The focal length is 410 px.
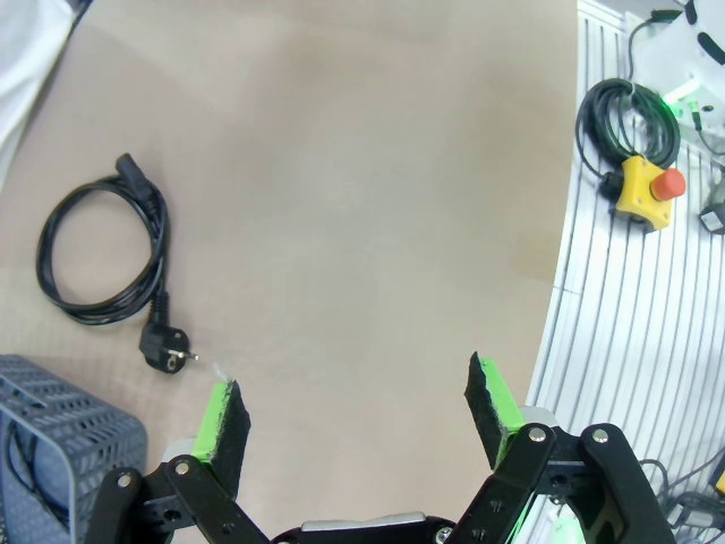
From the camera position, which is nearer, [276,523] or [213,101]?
[276,523]

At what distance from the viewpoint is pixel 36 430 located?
0.646 feet

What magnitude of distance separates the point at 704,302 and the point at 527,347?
0.411m

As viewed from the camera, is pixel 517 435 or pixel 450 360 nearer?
pixel 517 435

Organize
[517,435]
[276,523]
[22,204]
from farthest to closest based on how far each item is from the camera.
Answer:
[22,204] > [276,523] > [517,435]

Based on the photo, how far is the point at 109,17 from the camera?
1.180 ft

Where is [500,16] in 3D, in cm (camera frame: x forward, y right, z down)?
(35.8, 14.5, -27.7)

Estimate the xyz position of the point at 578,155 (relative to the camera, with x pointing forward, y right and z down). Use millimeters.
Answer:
(494, 295, -167)

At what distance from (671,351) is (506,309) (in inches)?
14.16

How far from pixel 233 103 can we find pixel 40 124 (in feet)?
0.837

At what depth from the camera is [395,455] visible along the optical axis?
1.033 ft

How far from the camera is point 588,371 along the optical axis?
46.5 cm

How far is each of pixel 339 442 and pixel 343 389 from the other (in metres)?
0.045

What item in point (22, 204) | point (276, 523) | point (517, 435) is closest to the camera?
point (517, 435)

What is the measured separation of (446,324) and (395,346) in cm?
4.5

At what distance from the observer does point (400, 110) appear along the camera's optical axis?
1.131 ft

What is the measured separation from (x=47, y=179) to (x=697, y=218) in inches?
34.45

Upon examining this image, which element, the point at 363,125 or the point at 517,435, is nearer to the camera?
the point at 517,435

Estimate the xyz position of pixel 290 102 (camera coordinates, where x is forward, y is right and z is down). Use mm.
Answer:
(345, -66, -158)

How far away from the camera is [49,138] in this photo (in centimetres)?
34.4

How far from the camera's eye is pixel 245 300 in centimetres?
32.7

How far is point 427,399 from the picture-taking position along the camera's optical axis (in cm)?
32.0

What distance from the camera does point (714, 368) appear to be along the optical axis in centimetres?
46.2
